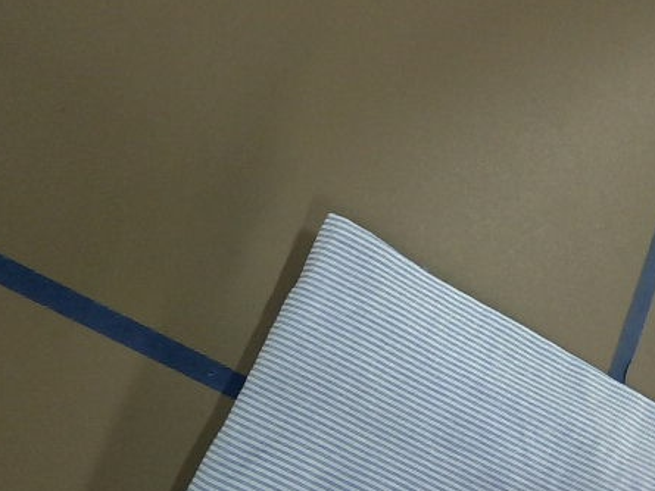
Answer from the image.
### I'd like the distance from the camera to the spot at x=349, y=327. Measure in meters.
Maybe 0.27 meters.

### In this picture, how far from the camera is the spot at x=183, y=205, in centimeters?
I'd estimate 27 centimeters.

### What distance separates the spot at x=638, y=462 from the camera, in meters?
I'd estimate 0.30 meters.

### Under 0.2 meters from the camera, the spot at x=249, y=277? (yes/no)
No

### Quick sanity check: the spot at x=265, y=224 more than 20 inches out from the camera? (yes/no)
No

